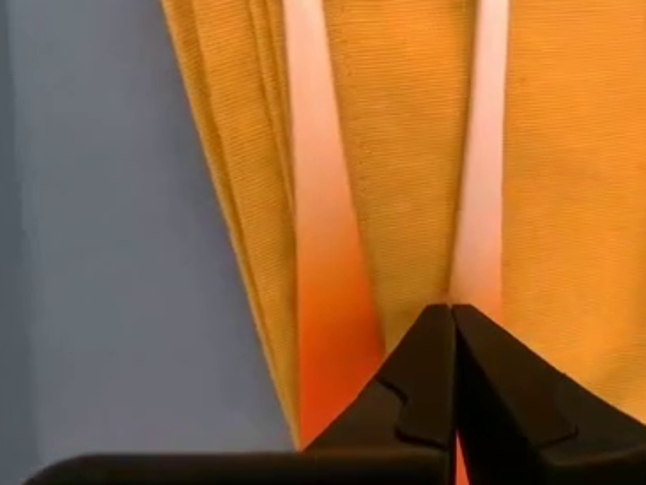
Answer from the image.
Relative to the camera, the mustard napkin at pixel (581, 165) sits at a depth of 11.0 centimeters.
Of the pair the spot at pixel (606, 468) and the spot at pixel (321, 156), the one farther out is the spot at pixel (321, 156).
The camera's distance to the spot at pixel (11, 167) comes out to 10.7 centimeters.
